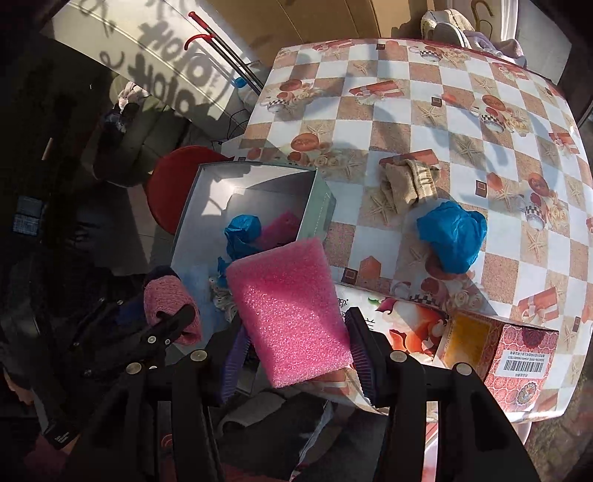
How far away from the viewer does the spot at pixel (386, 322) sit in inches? 8.9 inches.
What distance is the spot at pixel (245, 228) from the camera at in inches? 13.5 inches.
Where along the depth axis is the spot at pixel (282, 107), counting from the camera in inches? 15.7 inches.
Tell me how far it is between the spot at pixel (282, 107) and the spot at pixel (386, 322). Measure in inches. 16.9 inches.
